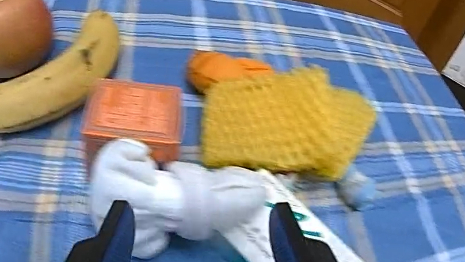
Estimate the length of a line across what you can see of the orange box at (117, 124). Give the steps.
Physical span ≈ 5.1 cm
Opposite edges: (81, 125), (182, 123)
Span in the image = √((182 - 81)² + (125 - 123)²) = 101 px
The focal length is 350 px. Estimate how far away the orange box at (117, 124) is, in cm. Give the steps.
Depth = focal length × physical span / span in the image = 350 × 5.1 / 101 = 17.7 cm
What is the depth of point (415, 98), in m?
0.316
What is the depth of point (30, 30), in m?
0.213
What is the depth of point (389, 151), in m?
0.255
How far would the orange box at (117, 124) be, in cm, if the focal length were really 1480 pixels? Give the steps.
Depth = focal length × physical span / span in the image = 1480 × 5.1 / 101 = 74.7 cm
